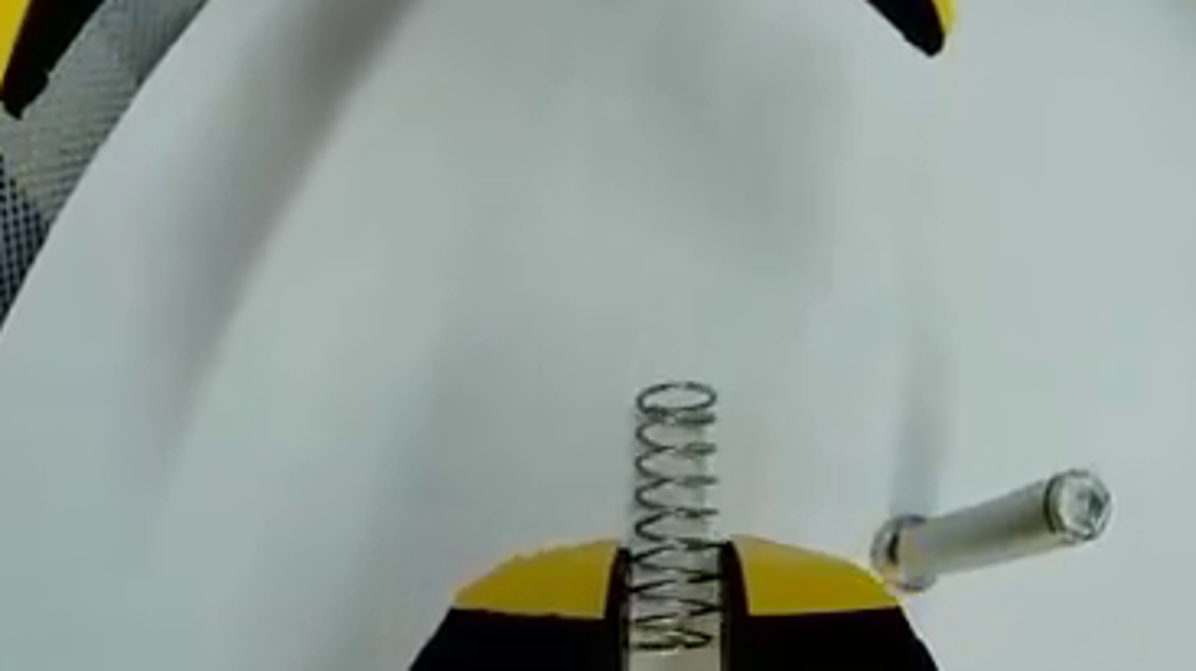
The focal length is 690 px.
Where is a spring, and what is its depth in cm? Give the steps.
Location: (679, 454)
Edges: (633, 517), (715, 517)
Apparent size = 715 - 633 = 82 px
Actual size ~ 1.6 cm
Depth = focal length * actual size / apparent size = 690 * 1.6 / 82 = 13.5 cm
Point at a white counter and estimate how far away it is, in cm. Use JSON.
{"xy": [558, 190], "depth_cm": 16.3}
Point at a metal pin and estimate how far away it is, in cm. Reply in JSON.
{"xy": [989, 529], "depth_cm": 9.4}
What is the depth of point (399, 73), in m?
0.18
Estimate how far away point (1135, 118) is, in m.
0.22
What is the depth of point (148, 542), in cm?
10.6
